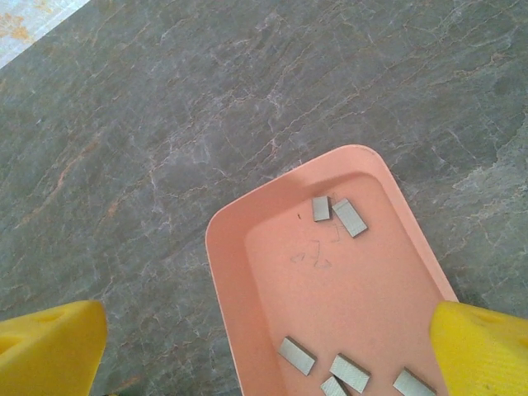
To line up with the pink tray seen at x=360, y=297, the gripper must shift right.
